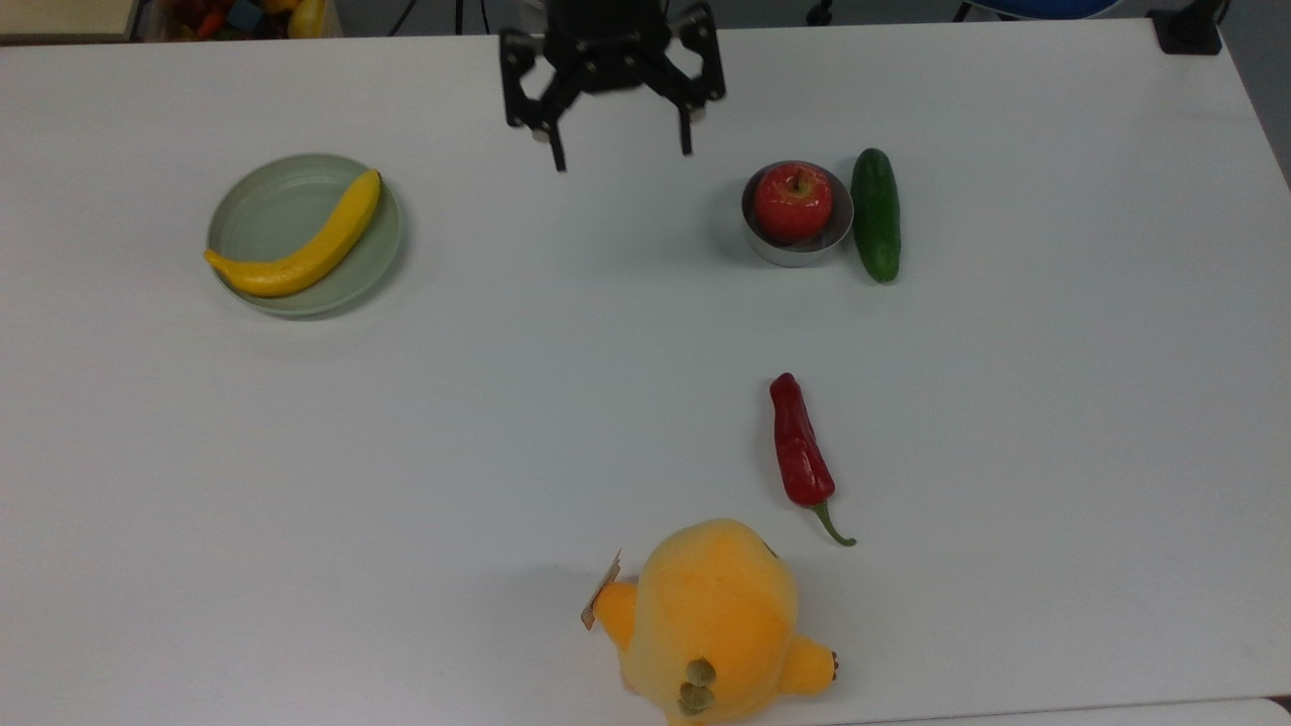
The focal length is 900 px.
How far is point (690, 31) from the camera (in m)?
0.587
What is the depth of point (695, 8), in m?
0.588
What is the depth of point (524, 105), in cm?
62.0
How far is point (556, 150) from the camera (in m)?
0.642
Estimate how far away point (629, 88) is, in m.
0.611
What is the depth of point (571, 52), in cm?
58.3
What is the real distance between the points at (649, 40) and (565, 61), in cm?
5.6
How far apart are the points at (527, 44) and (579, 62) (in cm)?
3.5
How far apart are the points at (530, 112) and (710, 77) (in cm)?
12.6
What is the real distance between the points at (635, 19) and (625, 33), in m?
0.010
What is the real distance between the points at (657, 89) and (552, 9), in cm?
9.1
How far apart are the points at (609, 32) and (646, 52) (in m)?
0.048
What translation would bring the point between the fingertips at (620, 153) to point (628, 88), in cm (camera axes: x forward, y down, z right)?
-5.2, -3.3, 0.7
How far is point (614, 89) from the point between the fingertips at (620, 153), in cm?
6.3
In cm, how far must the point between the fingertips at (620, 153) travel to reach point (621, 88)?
6.4
